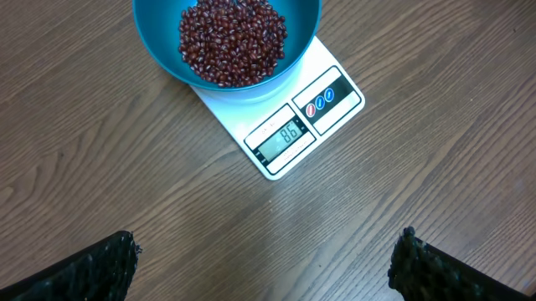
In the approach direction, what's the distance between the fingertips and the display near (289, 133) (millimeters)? 222
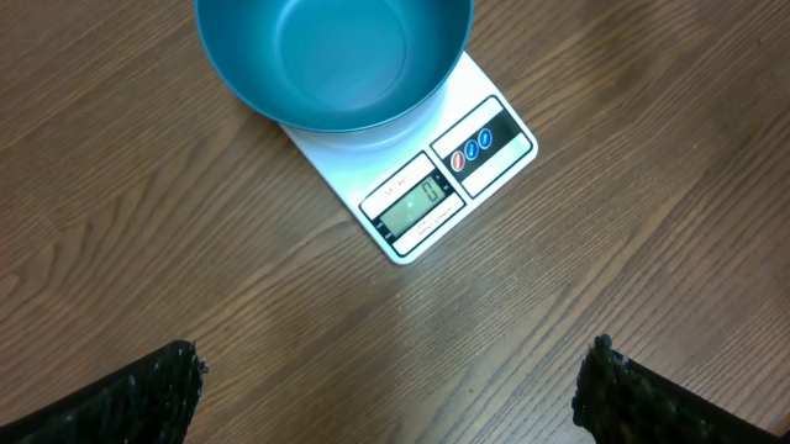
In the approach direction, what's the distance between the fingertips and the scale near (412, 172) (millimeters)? 229
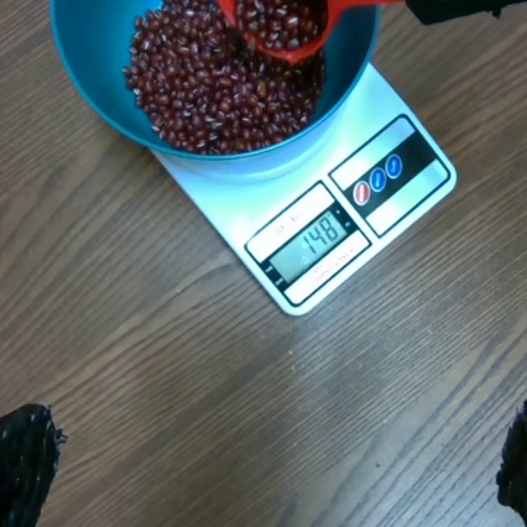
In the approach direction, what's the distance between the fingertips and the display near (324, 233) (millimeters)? 223
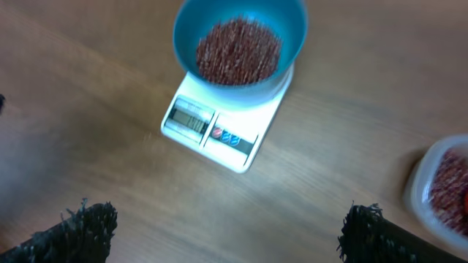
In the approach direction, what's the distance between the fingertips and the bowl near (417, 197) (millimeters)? 126
